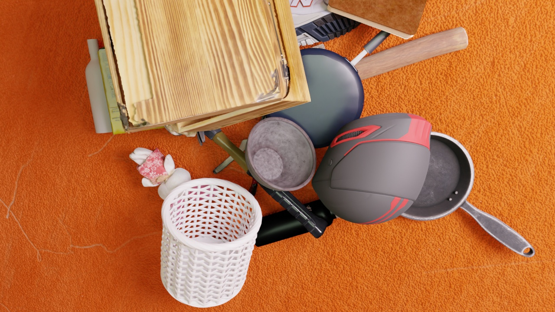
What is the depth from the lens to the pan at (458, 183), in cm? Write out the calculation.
Edges: (405, 211), (534, 253)
Actual span parallel to the image plane ≈ 27.9 cm
Apparent span = √((534 − 405)² + (253 − 211)²) = 136 px
Focal length ≈ 400 px
Depth = focal length × actual span / apparent span = 400 × 27.9 / 136 = 82.1 cm
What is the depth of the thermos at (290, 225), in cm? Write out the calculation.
Edges: (255, 240), (335, 215)
Actual span parallel to the image plane ≈ 18.0 cm
Apparent span = √((335 − 255)² + (240 − 215)²) = 84 px
Depth = focal length × actual span / apparent span = 400 × 18.0 / 84 = 85.7 cm
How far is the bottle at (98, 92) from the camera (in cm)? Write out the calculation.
Edges: (88, 39), (103, 133)
Actual span parallel to the image plane ≈ 20.5 cm
Apparent span = √((103 − 88)² + (133 − 39)²) = 95 px
Depth = focal length × actual span / apparent span = 400 × 20.5 / 95 = 86.3 cm
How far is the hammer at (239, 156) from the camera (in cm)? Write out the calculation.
Edges: (202, 131), (325, 229)
Actual span parallel to the image plane ≈ 31.8 cm
Apparent span = √((325 − 202)² + (229 − 131)²) = 157 px
Depth = focal length × actual span / apparent span = 400 × 31.8 / 157 = 81.0 cm
